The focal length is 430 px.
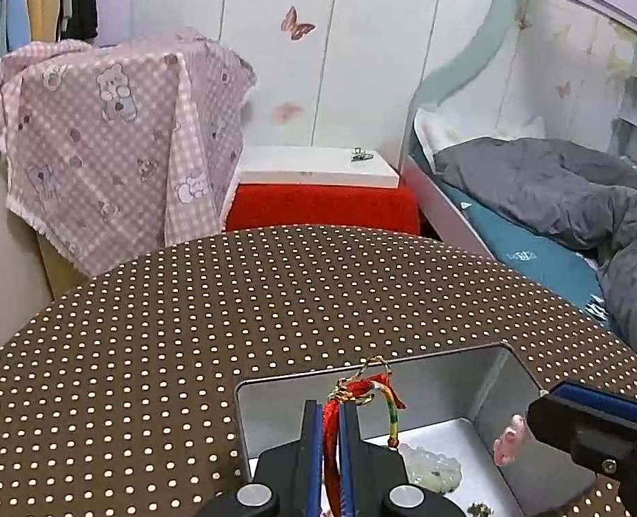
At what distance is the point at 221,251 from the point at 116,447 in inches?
8.12

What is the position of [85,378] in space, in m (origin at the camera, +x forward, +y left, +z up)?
(0.235, 0.150, -0.072)

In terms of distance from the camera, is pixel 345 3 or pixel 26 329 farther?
pixel 345 3

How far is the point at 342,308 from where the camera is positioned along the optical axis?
321 millimetres

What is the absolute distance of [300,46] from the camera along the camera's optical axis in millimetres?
1445

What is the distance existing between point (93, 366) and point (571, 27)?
2.06 m

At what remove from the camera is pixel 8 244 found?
82.2 centimetres

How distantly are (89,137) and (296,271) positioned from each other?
2.413ft

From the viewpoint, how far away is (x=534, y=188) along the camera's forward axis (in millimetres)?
1196

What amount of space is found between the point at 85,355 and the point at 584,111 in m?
2.14

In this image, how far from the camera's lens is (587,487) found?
133 mm

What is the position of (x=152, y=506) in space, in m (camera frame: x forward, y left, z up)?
(0.173, 0.084, -0.121)

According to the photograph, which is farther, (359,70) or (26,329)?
(359,70)

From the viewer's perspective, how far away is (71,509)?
6.32 inches

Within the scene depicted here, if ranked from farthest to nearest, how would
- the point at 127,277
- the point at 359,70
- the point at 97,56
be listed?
1. the point at 359,70
2. the point at 97,56
3. the point at 127,277

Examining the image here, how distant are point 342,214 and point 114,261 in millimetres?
777

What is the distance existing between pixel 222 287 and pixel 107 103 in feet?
2.30

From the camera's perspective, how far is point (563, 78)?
5.136ft

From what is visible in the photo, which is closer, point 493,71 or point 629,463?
point 629,463

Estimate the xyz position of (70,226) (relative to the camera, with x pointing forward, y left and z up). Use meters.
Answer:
(0.911, 0.602, 0.092)

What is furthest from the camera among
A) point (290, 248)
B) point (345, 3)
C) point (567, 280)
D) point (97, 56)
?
point (345, 3)

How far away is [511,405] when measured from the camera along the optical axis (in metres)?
0.20

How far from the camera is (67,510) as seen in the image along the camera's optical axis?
15.9 centimetres
